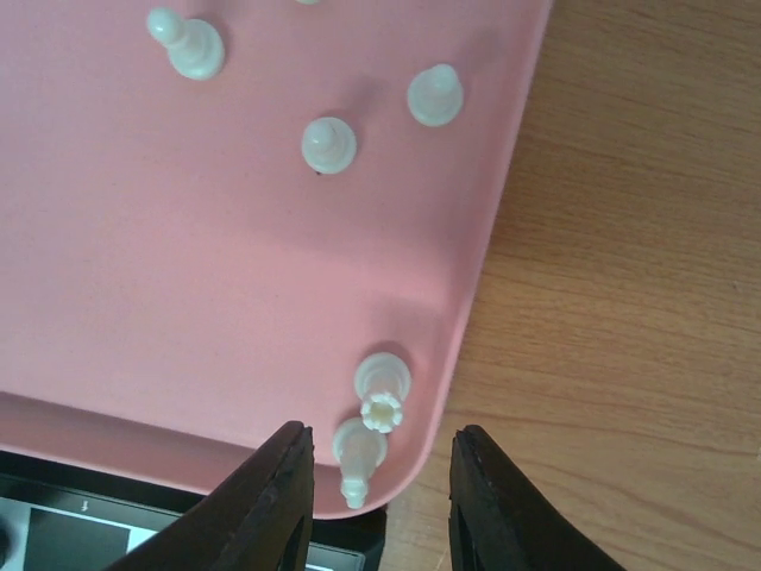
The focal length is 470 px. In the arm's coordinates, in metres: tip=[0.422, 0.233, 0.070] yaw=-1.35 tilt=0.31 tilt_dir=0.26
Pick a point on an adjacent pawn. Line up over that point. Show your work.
Adjacent pawn: pixel (328, 143)
Spot straight below the gripper: (388, 397)
Gap right in the image: about -0.018 m
Gap up in the image: about 0.068 m
Image right, in the arm's axes = (cos(yaw), sin(yaw)) = (cos(-1.35), sin(-1.35)) = (0.219, -0.976)
Image up, in the arm's axes = (-sin(yaw), cos(yaw)) = (0.976, 0.219)
Move = gap right * image right + gap up * image up = -0.018 * (0.219, -0.976) + 0.068 * (0.976, 0.219) = (0.062, 0.032) m
New position = tip + move = (0.422, 0.233) + (0.062, 0.032) = (0.484, 0.265) m
Distance to move = sqrt(0.062^2 + 0.032^2) = 0.070 m
Lined up already (within 0.02 m)? 0.070 >= 0.02, so no
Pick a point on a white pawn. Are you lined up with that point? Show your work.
White pawn: pixel (194, 44)
Spot straight below the gripper: (388, 397)
Gap right in the image: about -0.054 m
Gap up in the image: about 0.094 m
Image right, in the arm's axes = (cos(yaw), sin(yaw)) = (cos(-1.35), sin(-1.35)) = (0.219, -0.976)
Image up, in the arm's axes = (-sin(yaw), cos(yaw)) = (0.976, 0.219)
Move = gap right * image right + gap up * image up = -0.054 * (0.219, -0.976) + 0.094 * (0.976, 0.219) = (0.080, 0.073) m
New position = tip + move = (0.422, 0.233) + (0.080, 0.073) = (0.502, 0.306) m
Distance to move = sqrt(0.080^2 + 0.073^2) = 0.108 m
Lined up (within 0.02 m)? 0.108 >= 0.02, so no
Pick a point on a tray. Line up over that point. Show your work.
Tray: pixel (199, 288)
Spot straight below the gripper: (388, 397)
Gap right in the image: about -0.060 m
Gap up in the image: about 0.025 m
Image right, in the arm's axes = (cos(yaw), sin(yaw)) = (cos(-1.35), sin(-1.35)) = (0.219, -0.976)
Image up, in the arm's axes = (-sin(yaw), cos(yaw)) = (0.976, 0.219)
Move = gap right * image right + gap up * image up = -0.060 * (0.219, -0.976) + 0.025 * (0.976, 0.219) = (0.011, 0.064) m
New position = tip + move = (0.422, 0.233) + (0.011, 0.064) = (0.433, 0.297) m
Distance to move = sqrt(0.011^2 + 0.064^2) = 0.065 m
Lined up already (within 0.02 m)? 0.065 >= 0.02, so no
